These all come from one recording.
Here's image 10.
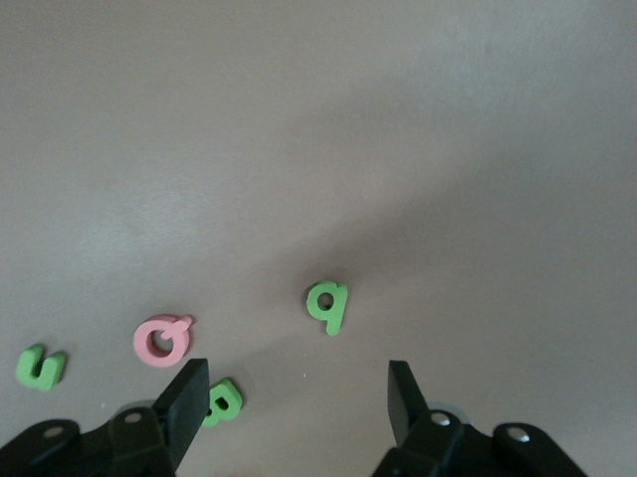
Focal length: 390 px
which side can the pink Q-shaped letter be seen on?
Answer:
left
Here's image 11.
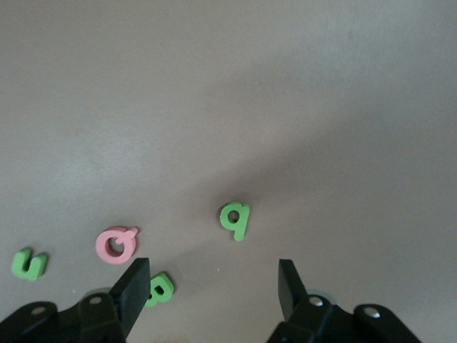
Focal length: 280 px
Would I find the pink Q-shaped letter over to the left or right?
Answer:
left
